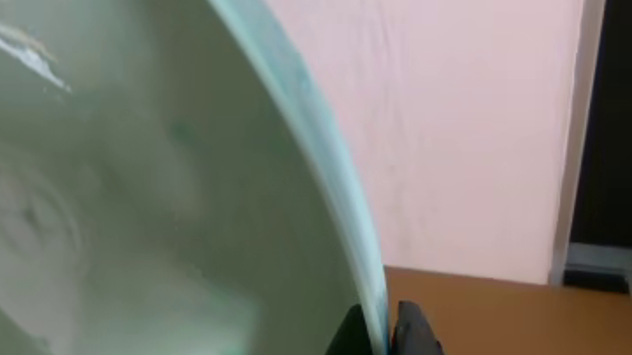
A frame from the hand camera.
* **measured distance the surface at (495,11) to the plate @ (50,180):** 495 mm.
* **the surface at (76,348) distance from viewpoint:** 149 mm.
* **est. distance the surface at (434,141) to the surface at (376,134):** 74 mm.
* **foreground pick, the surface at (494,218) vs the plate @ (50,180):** The plate @ (50,180).
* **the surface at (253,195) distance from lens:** 110 mm.
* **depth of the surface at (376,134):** 725 mm.
